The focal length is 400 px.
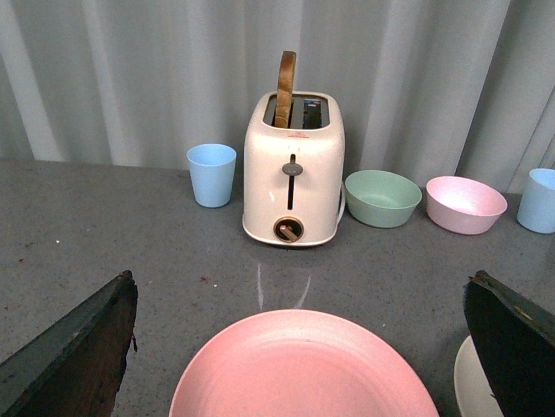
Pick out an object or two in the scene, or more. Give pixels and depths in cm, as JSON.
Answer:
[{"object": "pink plate", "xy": [303, 382], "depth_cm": 39.3}]

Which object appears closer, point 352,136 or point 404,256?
point 404,256

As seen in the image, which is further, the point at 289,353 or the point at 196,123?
the point at 196,123

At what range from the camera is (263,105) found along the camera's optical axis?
0.577m

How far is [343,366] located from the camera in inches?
16.21

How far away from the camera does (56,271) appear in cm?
51.0

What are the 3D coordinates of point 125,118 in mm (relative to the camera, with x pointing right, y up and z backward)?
(-275, 163, -708)

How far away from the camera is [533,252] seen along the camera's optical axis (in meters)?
0.589

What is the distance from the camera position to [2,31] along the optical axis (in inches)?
24.71

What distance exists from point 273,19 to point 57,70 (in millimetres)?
397

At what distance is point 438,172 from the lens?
718 millimetres

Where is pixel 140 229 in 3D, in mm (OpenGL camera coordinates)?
(-207, -32, -597)

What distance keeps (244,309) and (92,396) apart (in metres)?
0.403

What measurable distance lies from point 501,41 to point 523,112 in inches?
4.60

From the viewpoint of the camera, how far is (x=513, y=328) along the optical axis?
0.085 metres

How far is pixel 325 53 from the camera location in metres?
0.657

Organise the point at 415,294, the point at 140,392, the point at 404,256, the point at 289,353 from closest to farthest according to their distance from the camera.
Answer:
the point at 140,392
the point at 289,353
the point at 415,294
the point at 404,256

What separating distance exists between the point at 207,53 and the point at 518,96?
0.497 metres
